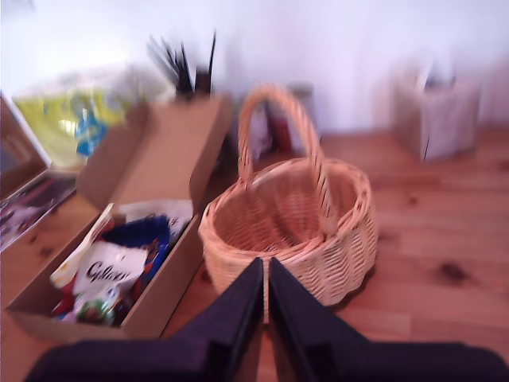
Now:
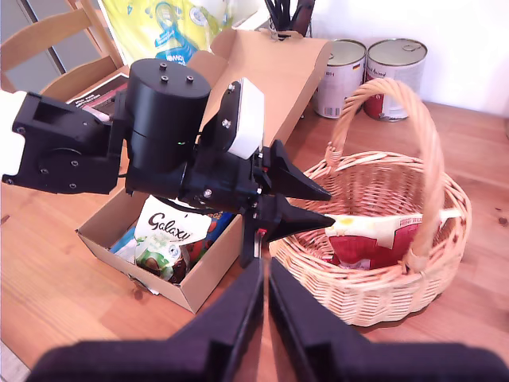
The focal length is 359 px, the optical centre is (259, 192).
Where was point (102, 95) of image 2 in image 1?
[27, 193]
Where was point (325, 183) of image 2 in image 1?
[248, 201]
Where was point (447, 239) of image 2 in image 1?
[353, 208]
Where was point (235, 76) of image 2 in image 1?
[153, 139]
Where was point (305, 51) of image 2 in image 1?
[210, 105]
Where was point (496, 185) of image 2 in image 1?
[399, 176]
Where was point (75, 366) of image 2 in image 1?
on the gripper
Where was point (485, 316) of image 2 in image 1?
[417, 277]
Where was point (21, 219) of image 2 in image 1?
out of view
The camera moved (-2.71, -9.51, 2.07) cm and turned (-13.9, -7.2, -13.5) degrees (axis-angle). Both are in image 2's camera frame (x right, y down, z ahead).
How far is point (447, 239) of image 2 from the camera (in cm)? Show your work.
Same point in image 1: (353, 208)
Lens distortion: small
With the camera's turn undone = (353, 208) rotated by (13.9, 7.2, 13.5) degrees = (408, 148)
Parallax in y = 148 - 239 = -91 px
Pixels from centre = 148 - 192 = -44 px
Depth = (focal length · move down - pixels from centre · move ahead) / parallax = (359 · (-9.51) - (-44) · 2.07) / (-91) = (-3414.09 - (-91.08)) / (-91) = -3323.01 / (-91) = 36.5 cm
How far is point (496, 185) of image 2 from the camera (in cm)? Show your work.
Same point in image 1: (399, 176)
Lens distortion: small
With the camera's turn undone = (399, 176) rotated by (13.9, 7.2, 13.5) degrees = (470, 126)
Parallax in y = 126 - 185 = -59 px
Pixels from centre = 126 - 192 = -66 px
Depth = (focal length · move down - pixels from centre · move ahead) / parallax = (359 · (-9.51) - (-66) · 2.07) / (-59) = (-3414.09 - (-136.62)) / (-59) = -3277.47 / (-59) = 55.6 cm
